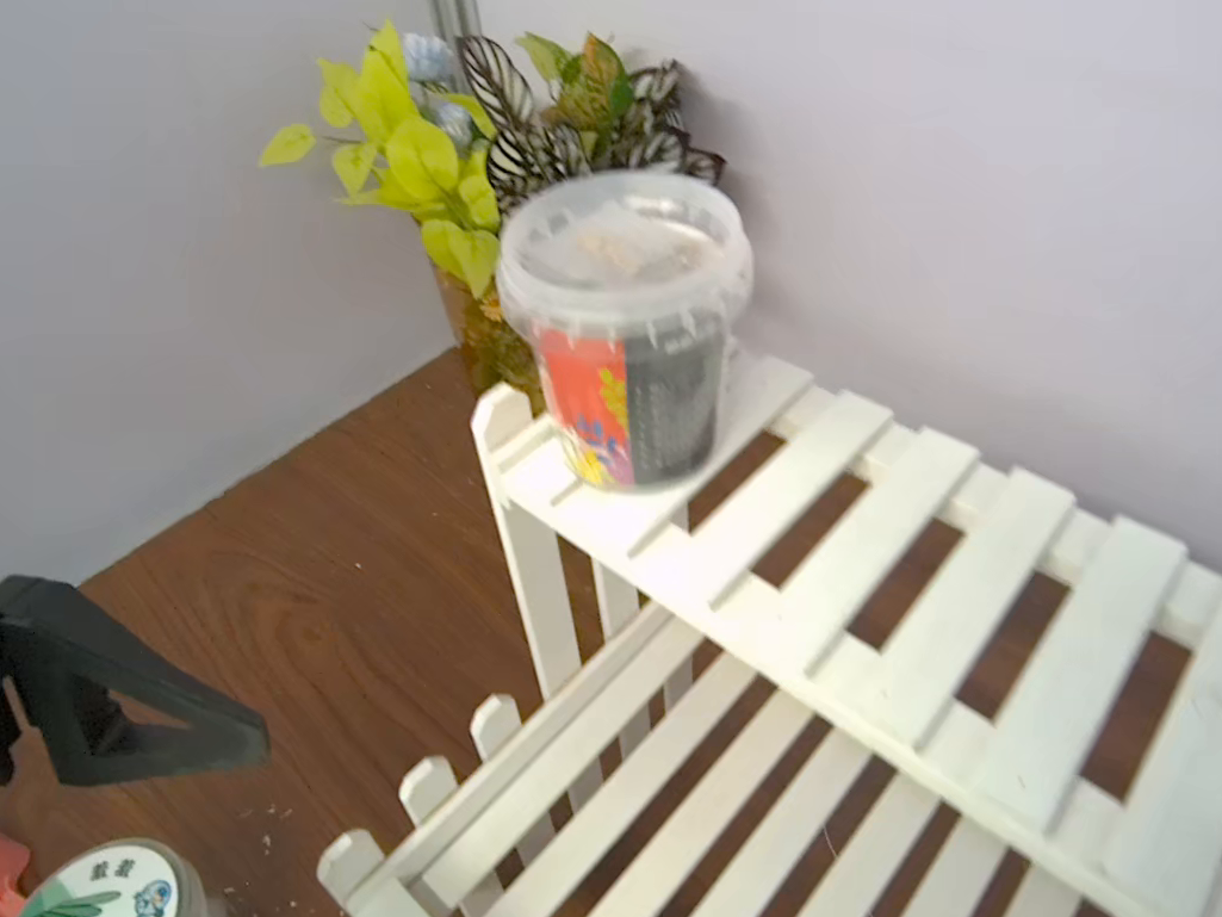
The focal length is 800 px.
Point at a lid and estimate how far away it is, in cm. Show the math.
Location: (625, 251)
Opposite edges: (498, 268), (745, 233)
Apparent span = √((745 - 498)² + (268 - 233)²) = 249 px
True span ≈ 6.8 cm
Distance from the camera = focal length × true span / apparent span = 800 × 6.8 / 249 = 21.8 cm
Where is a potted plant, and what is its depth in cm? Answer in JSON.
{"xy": [451, 146], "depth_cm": 54.2}
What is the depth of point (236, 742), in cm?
25.8
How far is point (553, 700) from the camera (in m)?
0.366
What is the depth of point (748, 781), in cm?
35.8
